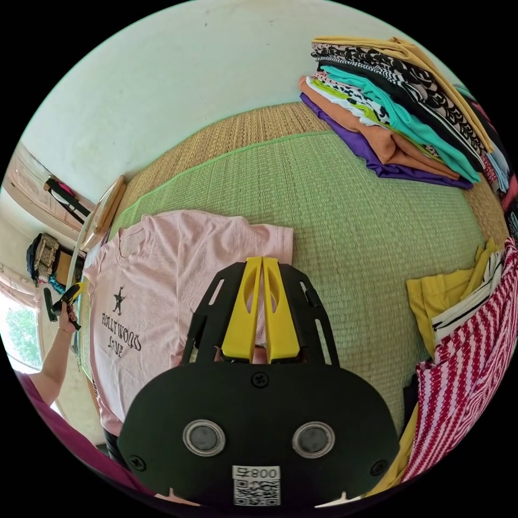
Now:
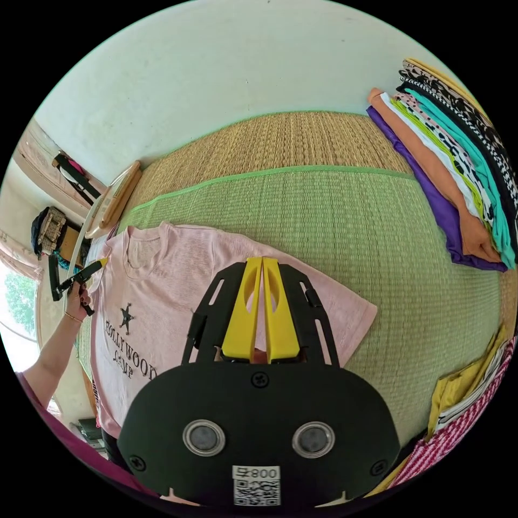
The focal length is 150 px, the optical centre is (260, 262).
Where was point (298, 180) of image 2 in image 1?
[236, 158]
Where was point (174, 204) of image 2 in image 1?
[152, 200]
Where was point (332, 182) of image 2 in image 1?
[259, 153]
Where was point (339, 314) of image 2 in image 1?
[264, 228]
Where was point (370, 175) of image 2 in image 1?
[291, 140]
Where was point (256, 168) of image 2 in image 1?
[209, 159]
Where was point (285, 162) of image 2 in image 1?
[229, 149]
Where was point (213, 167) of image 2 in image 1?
[180, 166]
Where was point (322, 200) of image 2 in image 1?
[251, 165]
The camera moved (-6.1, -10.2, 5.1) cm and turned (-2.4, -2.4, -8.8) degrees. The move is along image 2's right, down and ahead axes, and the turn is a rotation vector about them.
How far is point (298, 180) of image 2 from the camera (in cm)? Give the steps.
In image 1: (236, 158)
Lens distortion: too large to triangulate
Depth ≈ 20.0 cm
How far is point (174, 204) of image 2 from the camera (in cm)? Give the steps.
In image 1: (152, 200)
Lens distortion: too large to triangulate
Depth ≈ 27.4 cm
